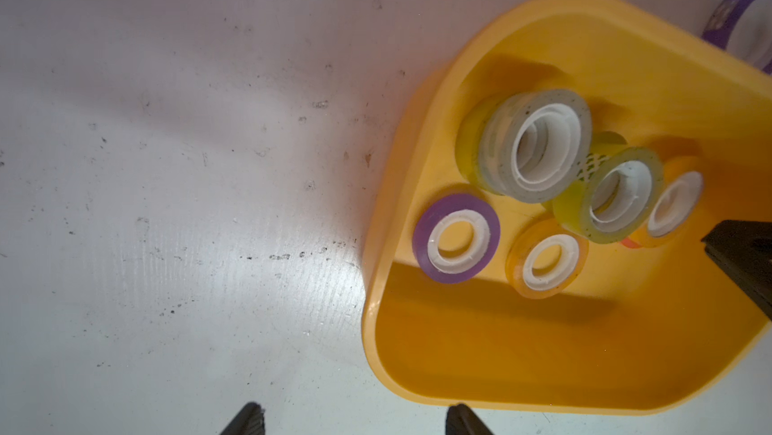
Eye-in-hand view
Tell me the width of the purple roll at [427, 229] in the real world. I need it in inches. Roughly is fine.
It's about 2in across.
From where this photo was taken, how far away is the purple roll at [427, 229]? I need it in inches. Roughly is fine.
7in from the camera.
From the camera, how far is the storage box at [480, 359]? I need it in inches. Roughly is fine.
Looks like 7in.
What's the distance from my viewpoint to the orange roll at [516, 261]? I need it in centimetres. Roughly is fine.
That's 20cm.
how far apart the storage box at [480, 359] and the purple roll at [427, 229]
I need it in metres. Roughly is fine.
approx 0.08m
